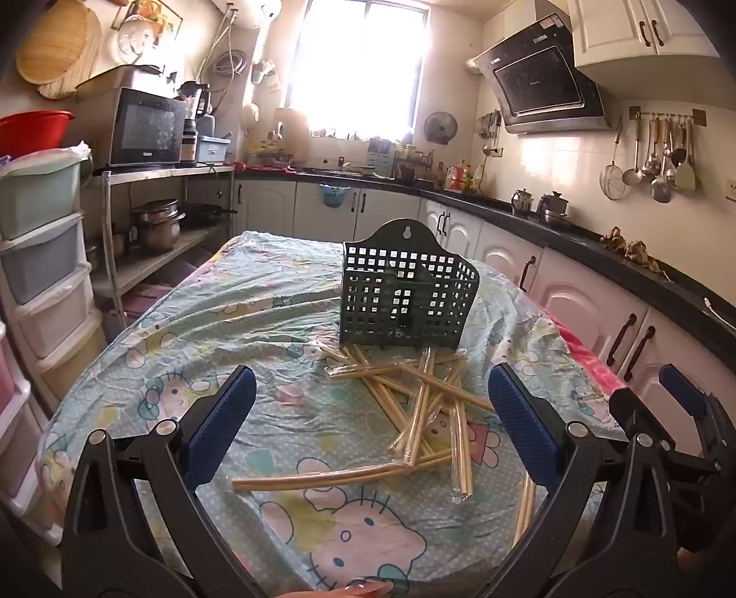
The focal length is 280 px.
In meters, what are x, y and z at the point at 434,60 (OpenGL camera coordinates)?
(0.583, 2.043, -1.812)

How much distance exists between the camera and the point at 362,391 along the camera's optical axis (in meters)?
0.289

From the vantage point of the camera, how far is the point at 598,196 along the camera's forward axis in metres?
0.915

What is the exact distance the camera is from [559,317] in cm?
61.9

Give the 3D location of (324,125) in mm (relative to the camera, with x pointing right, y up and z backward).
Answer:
(-353, 1389, -2048)

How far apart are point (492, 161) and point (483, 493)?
2196mm

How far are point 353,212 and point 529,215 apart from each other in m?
1.065

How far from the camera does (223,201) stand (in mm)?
1589

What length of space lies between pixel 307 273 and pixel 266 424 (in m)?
0.383

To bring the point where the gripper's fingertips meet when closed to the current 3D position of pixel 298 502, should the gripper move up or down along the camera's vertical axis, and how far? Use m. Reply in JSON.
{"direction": "down", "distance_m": 0.119}

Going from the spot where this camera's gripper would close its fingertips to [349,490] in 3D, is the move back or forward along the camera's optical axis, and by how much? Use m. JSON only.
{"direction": "forward", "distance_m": 0.050}

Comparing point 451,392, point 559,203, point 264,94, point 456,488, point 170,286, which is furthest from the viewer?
point 264,94

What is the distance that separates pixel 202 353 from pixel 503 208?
1.452 meters

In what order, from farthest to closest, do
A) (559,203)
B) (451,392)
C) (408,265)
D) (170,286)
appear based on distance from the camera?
(559,203), (170,286), (408,265), (451,392)

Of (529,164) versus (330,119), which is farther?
(330,119)

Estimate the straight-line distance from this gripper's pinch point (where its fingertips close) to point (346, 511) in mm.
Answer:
130

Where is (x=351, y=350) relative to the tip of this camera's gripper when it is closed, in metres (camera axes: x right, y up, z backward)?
(-0.020, -0.038, -0.223)

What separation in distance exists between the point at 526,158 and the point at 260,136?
1.964 metres

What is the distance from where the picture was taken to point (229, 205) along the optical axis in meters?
1.600

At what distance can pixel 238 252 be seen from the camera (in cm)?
64.3

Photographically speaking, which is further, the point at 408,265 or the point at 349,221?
the point at 349,221

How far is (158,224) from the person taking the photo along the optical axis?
0.886 meters

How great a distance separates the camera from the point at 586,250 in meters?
0.511

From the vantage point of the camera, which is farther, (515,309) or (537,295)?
(537,295)

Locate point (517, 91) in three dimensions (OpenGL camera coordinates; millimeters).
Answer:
(888, 1190, -1185)

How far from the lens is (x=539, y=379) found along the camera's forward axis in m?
0.331

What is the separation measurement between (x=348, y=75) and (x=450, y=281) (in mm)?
2425
